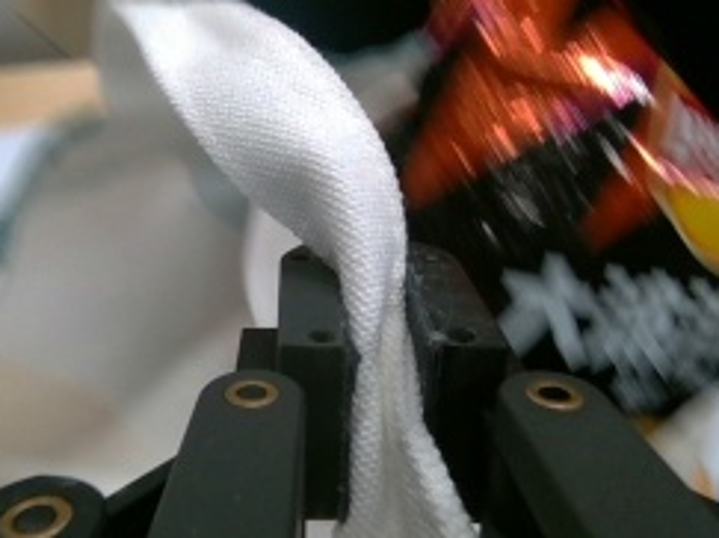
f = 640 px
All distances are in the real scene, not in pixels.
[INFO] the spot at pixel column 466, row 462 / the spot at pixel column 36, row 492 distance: 2.0in
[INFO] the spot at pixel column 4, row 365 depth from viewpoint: 8.7in
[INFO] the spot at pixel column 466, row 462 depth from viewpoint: 3.3in
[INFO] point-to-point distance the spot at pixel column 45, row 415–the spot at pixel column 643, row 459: 8.1in
